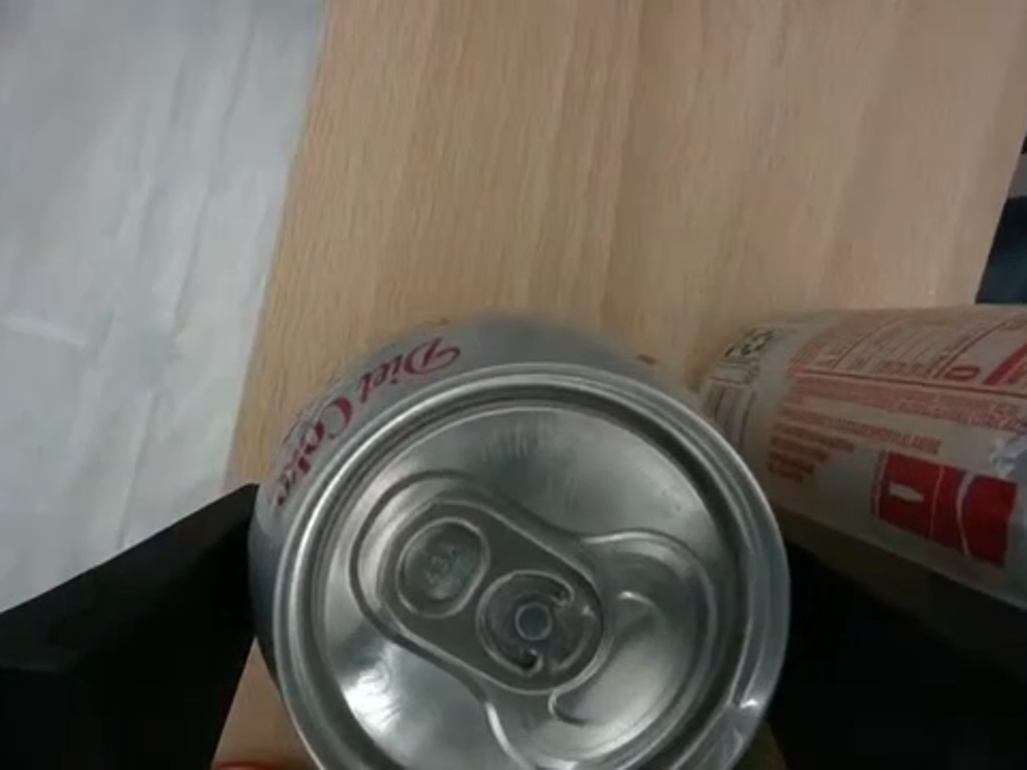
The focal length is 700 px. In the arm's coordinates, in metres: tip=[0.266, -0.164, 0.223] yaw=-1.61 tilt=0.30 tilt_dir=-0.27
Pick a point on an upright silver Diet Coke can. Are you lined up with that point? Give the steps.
Upright silver Diet Coke can: at (520, 561)
Where the gripper would land: (478, 512)
Gap right in the image ≈ 0.000 m
Gap up in the image ≈ 0.001 m
Image right, in the arm's axes = (cos(yaw), sin(yaw)) = (cos(-1.61), sin(-1.61)) = (-0.039, -0.999)
Image up, in the arm's axes = (-sin(yaw), cos(yaw)) = (0.999, -0.039)
Move = gap right × image right + gap up × image up = 0.000 × (-0.039, -0.999) + 0.001 × (0.999, -0.039) = (0.001, 0.000) m
Goal = tip + move = (0.266, -0.164) + (0.001, 0.000) = (0.267, -0.164) m
Length of the move = √(0.001² + 0.000²) = 0.001 m
Lined up (within 0.02 m)? 0.001 < 0.02, so yes
